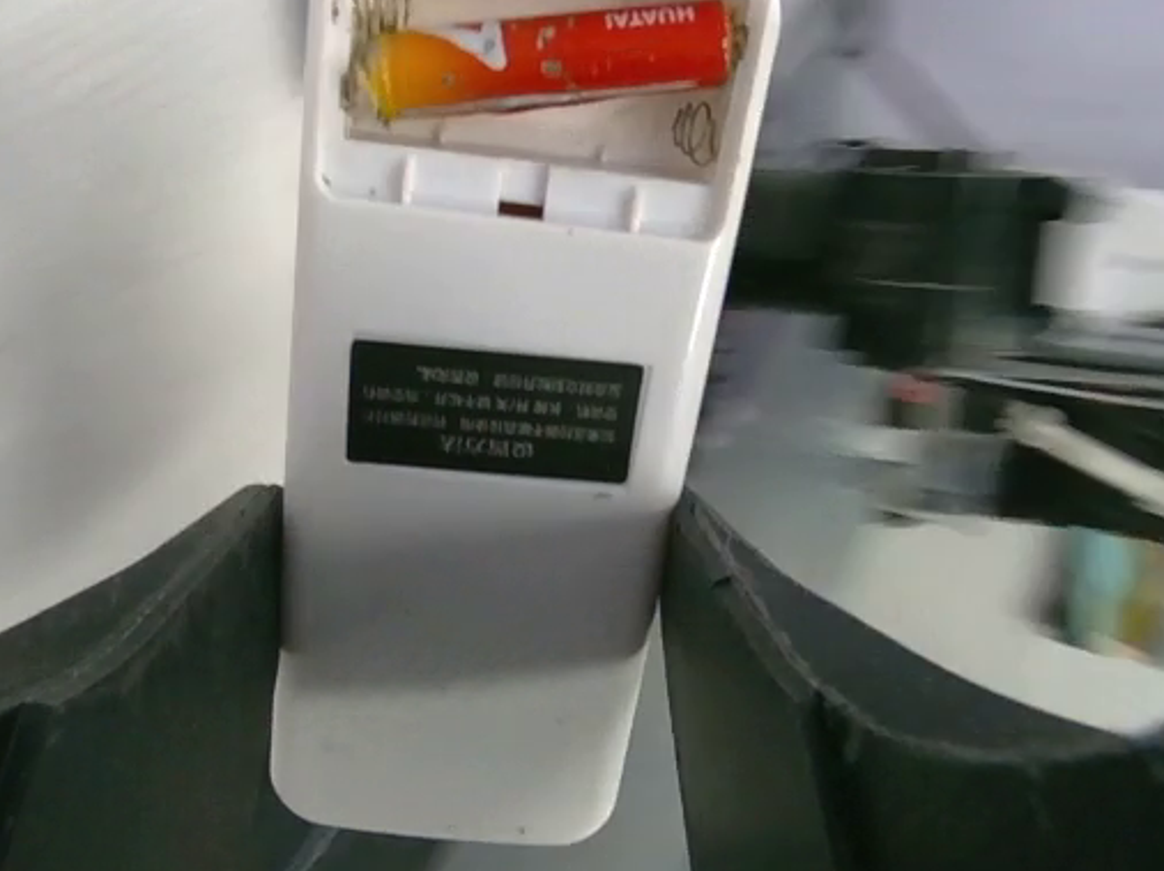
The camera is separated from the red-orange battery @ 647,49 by 4.5 inches.
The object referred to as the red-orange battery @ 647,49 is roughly 1.7 inches long.
